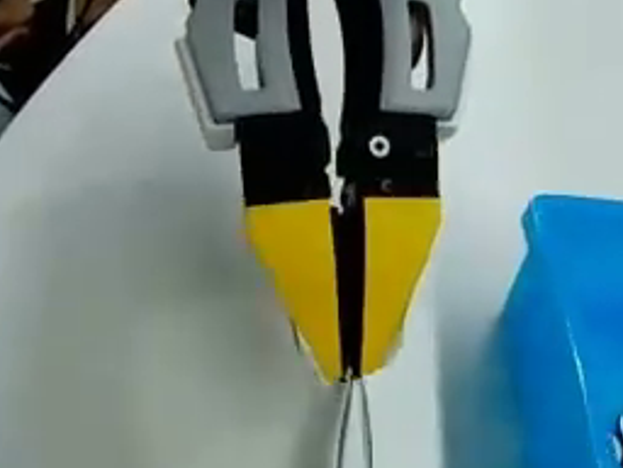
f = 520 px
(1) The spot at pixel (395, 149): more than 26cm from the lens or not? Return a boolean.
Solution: false
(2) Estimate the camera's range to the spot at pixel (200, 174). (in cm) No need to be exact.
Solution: 24cm
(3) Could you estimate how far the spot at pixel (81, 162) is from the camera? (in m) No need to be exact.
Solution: 0.25m
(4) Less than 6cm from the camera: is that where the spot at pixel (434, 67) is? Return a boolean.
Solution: false
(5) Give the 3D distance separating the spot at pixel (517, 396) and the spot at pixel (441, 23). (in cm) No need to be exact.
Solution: 12cm
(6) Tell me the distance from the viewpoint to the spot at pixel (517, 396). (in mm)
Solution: 160mm
